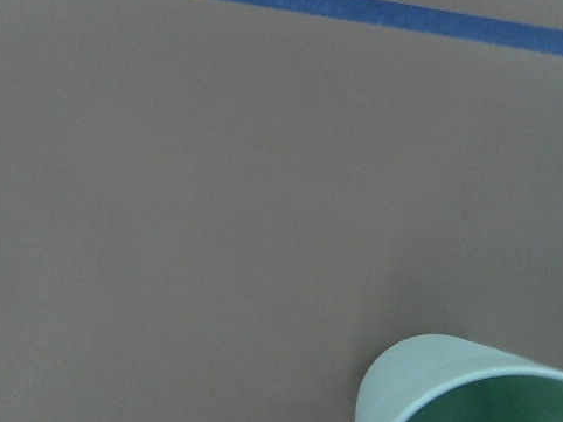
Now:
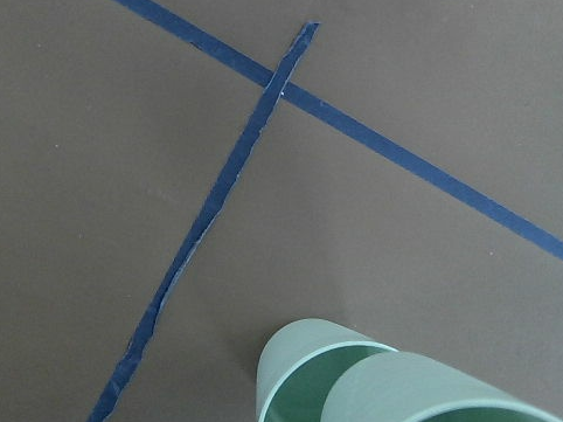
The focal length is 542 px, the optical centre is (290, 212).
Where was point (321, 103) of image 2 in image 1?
out of view
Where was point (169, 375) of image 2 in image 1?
out of view
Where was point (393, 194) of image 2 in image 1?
out of view
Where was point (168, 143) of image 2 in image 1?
out of view
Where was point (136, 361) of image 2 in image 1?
out of view
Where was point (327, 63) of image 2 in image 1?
out of view
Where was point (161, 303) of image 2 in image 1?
out of view
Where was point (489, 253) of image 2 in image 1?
out of view
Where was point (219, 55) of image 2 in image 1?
out of view
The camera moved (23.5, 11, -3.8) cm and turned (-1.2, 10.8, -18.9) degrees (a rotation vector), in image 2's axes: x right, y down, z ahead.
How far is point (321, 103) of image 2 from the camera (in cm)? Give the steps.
Same point in image 1: out of view, so can't triangulate
Estimated depth ≈ 29.1 cm
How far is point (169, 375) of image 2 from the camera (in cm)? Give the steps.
Same point in image 1: out of view, so can't triangulate
Estimated depth ≈ 28.5 cm
